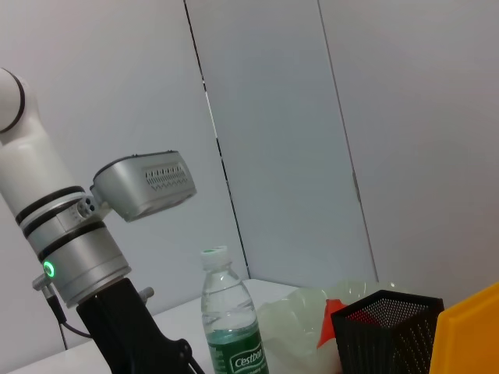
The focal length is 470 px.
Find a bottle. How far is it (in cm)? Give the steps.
Pixel: (228, 308)
Edges: (202, 319), (254, 307)
Size in pixels = sqrt((254 - 202)**2 + (319 - 307)**2) = 53 px
True size ~ 5.7 cm
Depth = focal length * true size / size in pixels = 470 * 5.7 / 53 = 50.5 cm
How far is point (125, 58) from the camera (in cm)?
96.3
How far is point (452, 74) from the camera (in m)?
0.56
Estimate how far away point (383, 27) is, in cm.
62.2
